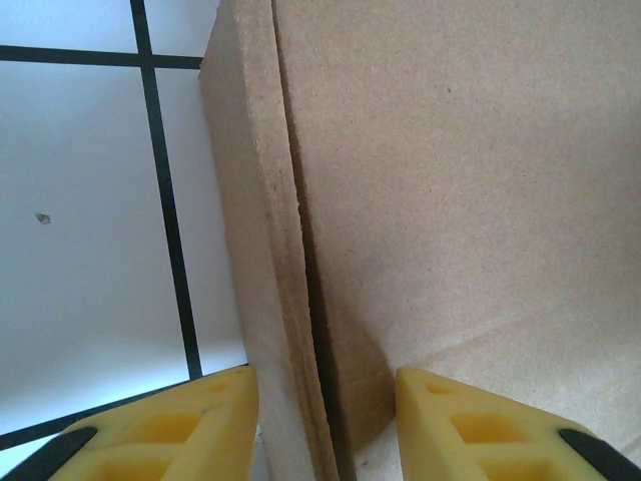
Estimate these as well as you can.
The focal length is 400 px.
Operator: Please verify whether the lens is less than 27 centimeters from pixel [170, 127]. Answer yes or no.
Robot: Yes.
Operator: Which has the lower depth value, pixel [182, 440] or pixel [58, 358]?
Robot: Pixel [182, 440].
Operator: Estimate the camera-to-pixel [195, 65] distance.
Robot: 12.5 centimeters.
